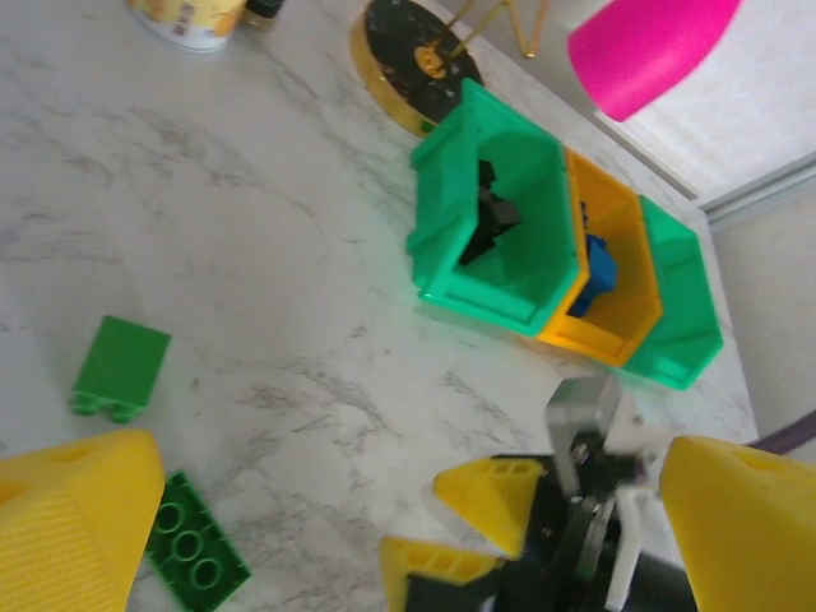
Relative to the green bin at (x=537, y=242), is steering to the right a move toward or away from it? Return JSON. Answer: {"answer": "toward"}
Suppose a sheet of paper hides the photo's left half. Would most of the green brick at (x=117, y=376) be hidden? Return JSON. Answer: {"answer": "yes"}
